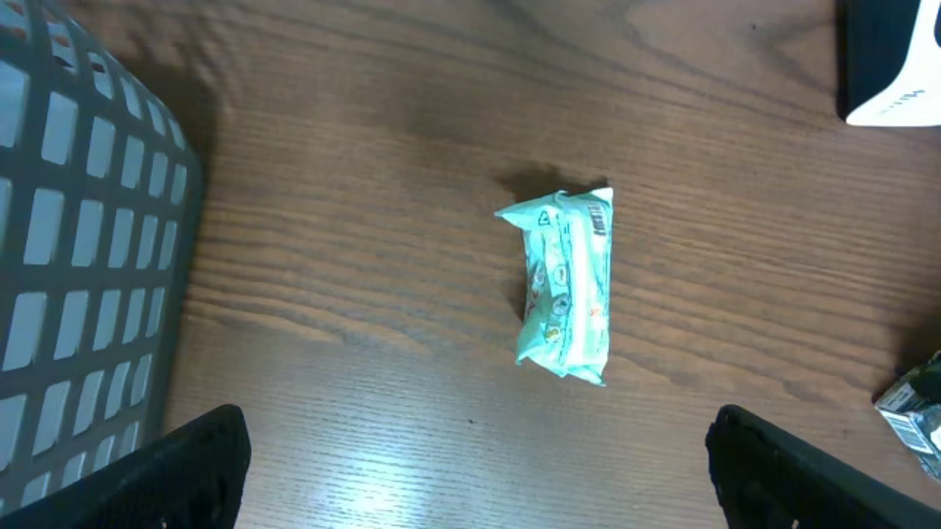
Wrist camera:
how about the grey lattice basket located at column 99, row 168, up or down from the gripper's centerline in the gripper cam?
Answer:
Up.
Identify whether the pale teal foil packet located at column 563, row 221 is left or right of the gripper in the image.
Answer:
Right.
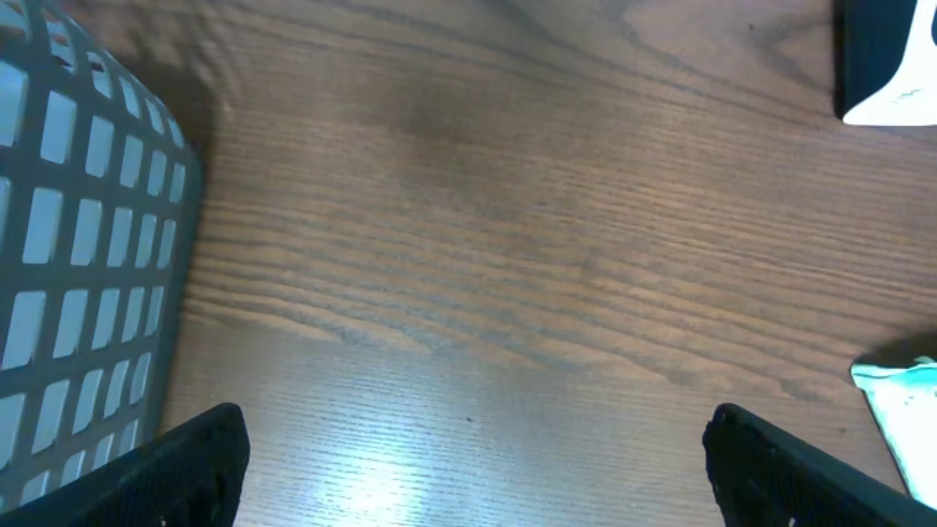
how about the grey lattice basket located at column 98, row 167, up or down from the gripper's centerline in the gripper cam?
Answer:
Up.
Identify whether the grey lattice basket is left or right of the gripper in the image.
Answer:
Left.
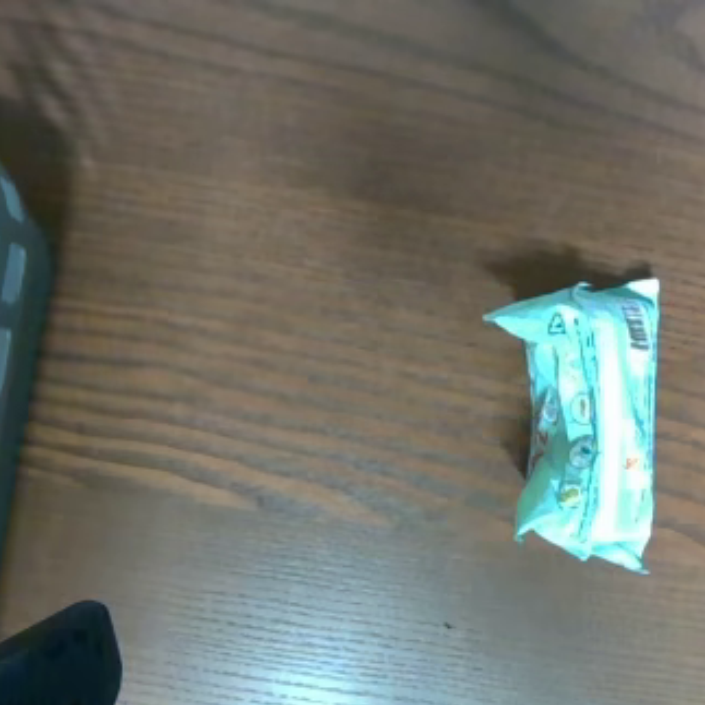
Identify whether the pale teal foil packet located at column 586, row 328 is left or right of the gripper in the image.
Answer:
Right.
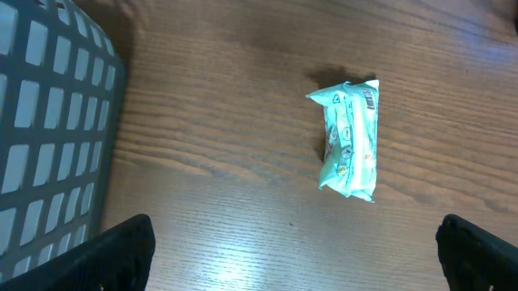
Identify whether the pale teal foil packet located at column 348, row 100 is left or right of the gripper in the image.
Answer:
Right.
